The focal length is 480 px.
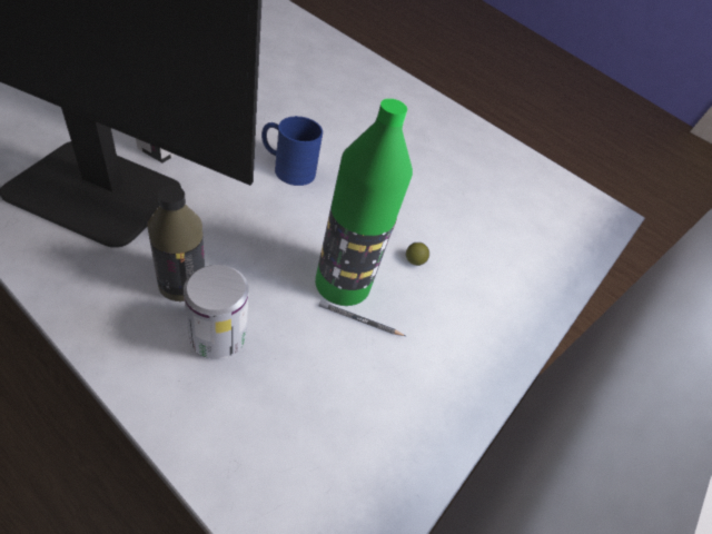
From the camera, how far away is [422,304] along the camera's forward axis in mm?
753

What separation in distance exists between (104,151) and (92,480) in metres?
0.76

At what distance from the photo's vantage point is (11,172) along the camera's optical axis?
0.76 meters

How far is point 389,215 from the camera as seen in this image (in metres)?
0.59

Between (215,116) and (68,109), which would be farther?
(68,109)

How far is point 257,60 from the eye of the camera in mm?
505

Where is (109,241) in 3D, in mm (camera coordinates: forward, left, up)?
(699, 358, 36)

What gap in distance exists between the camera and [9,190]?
28.44 inches

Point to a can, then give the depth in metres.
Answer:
[216,310], 0.545 metres

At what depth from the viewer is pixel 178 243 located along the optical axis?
22.92 inches

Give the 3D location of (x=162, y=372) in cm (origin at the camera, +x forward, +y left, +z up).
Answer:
(60.0, 24.1, -13.1)

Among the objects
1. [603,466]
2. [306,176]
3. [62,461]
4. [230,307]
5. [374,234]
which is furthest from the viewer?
[62,461]

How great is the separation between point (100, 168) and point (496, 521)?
782 millimetres

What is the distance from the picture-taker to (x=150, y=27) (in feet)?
1.70

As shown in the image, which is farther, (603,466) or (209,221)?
(209,221)

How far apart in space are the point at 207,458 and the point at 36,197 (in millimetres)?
484

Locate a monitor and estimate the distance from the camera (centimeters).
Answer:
(137,90), 58.6 centimeters

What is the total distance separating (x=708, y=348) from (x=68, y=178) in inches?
34.38

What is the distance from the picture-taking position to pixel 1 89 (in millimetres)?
881

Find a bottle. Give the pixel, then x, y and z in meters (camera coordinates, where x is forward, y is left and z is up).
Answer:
(364, 207), at (0.570, -0.010, 0.071)

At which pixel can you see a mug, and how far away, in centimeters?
(295,152), 81.7 centimeters
